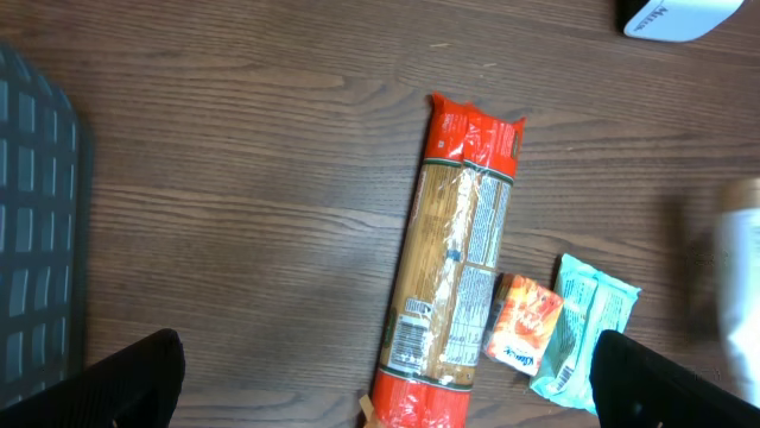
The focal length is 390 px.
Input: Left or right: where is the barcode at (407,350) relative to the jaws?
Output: Right, I think.
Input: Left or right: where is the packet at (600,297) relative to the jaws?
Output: Right, I think.
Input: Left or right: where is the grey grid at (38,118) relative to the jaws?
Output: Left, I think.
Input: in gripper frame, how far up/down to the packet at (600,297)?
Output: Go 14.8 centimetres down.
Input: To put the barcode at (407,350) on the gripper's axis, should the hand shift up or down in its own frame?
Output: Move the gripper down.
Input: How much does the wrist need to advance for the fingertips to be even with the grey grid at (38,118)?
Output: Approximately 18.2 centimetres.
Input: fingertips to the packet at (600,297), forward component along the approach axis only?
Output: 21.0 centimetres from the fingertips.
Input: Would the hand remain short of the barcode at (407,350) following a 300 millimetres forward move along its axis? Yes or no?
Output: no
